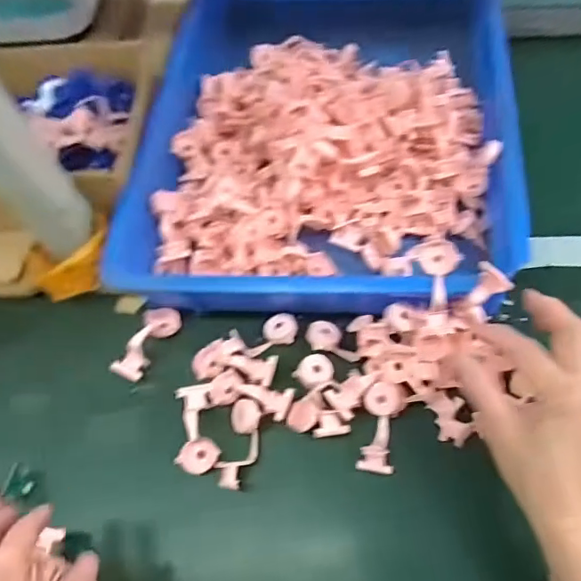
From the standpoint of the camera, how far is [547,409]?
0.989 feet

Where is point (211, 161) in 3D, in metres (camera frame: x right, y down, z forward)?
(-0.081, -0.138, 0.591)

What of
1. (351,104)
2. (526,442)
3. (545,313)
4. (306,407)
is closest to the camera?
(526,442)

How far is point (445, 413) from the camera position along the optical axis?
0.413m

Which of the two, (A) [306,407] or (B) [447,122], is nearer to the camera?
(A) [306,407]

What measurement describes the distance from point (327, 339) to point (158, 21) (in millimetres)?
576

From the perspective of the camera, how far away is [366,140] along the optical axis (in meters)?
0.532

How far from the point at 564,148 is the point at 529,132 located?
0.324ft

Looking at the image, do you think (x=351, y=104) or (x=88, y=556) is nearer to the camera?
(x=88, y=556)

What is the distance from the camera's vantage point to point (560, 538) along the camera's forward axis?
0.298 meters

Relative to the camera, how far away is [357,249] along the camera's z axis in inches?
19.25

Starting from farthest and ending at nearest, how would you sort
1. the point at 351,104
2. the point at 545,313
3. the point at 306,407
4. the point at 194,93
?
1. the point at 194,93
2. the point at 351,104
3. the point at 306,407
4. the point at 545,313

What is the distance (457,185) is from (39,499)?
479 mm

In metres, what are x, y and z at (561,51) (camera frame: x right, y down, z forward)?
(0.626, -0.547, 1.160)

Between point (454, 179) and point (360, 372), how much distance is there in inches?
8.74

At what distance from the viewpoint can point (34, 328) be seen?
1.758ft

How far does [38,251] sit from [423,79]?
43.3 centimetres

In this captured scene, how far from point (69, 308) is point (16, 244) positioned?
112 millimetres

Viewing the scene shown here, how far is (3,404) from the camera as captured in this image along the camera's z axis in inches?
20.00

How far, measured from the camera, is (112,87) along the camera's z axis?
605mm

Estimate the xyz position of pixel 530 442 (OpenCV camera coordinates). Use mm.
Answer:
(155, 98, 306)

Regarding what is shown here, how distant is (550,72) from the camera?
3.949ft

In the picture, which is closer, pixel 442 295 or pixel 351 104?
pixel 442 295
